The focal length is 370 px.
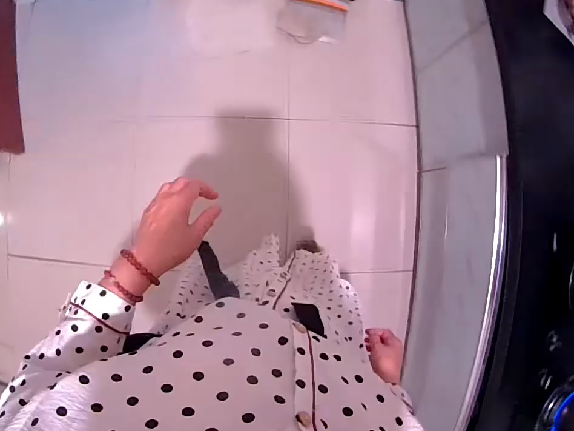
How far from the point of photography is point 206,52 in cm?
130.8

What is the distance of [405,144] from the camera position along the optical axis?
4.825ft

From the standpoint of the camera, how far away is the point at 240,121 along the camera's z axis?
4.499 feet

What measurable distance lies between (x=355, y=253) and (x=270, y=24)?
3.139ft

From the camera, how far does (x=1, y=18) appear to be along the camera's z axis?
3.604ft

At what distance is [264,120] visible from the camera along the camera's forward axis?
1.380 m

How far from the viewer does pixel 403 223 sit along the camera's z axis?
145.9 cm

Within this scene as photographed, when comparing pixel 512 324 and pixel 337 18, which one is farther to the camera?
pixel 337 18

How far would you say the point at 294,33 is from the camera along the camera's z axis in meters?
1.338

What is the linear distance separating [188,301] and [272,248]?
313mm

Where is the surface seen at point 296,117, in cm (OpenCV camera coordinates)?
(4.0, -37.2, 138.8)

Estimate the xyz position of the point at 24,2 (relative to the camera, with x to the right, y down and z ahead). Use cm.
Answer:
(-116.7, -96.4, 116.7)

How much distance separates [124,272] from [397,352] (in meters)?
0.507

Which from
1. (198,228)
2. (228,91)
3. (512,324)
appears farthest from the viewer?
(228,91)

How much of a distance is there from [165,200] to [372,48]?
1300mm

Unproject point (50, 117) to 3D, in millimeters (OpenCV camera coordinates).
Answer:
(-965, -395, 1268)

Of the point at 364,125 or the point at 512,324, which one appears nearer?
the point at 512,324

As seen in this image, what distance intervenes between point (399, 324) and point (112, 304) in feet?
4.502

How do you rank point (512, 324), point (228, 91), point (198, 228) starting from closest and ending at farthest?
point (198, 228) → point (512, 324) → point (228, 91)

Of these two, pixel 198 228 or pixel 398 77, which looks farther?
pixel 398 77

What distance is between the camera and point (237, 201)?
140.0cm

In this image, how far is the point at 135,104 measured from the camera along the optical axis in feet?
4.313

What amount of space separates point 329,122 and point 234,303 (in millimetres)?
1167
